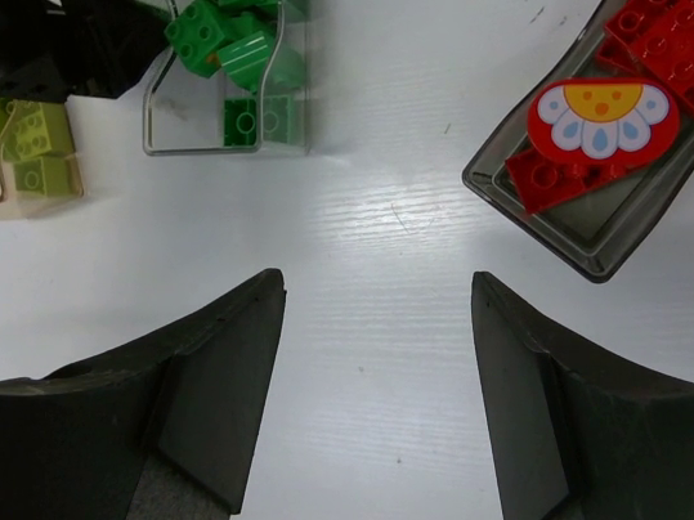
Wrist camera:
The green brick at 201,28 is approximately 3.7 cm in width.
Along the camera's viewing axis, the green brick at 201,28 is 29.4 cm out.
